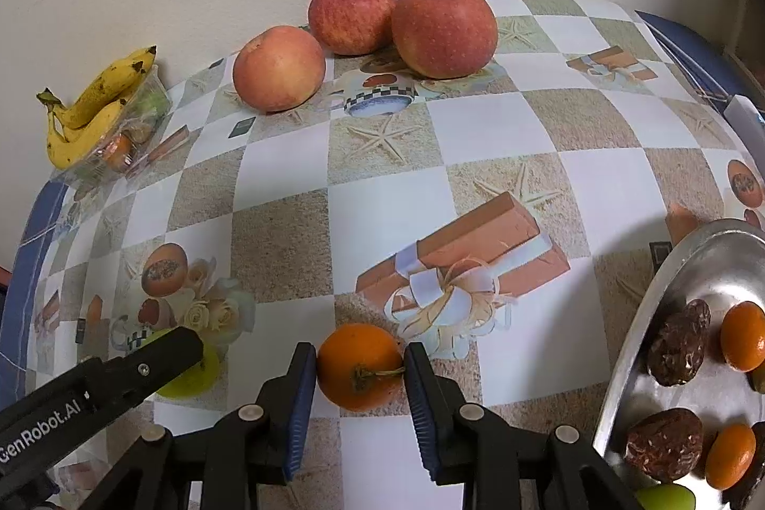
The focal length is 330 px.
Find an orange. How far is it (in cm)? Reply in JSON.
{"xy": [359, 362], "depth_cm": 11.1}
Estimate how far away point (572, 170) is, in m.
0.140
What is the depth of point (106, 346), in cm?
20.1
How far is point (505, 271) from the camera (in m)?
0.139
